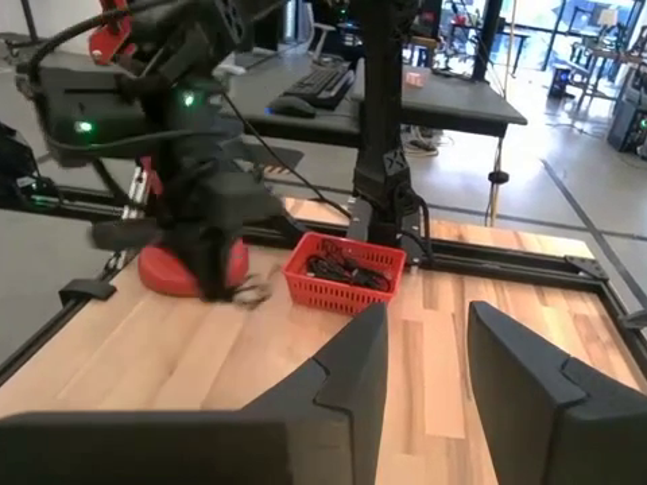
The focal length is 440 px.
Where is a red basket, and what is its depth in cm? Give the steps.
Location: (320, 294)
Opposite edges: (286, 264), (397, 286)
Size in pixels = √((397 − 286)² + (286 − 264)²) = 113 px
Real size ≈ 15.1 cm
Depth = focal length × real size ÷ size in pixels = 440 × 15.1 ÷ 113 = 58.8 cm
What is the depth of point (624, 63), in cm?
486.8
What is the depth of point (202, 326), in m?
0.532
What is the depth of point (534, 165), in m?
4.007
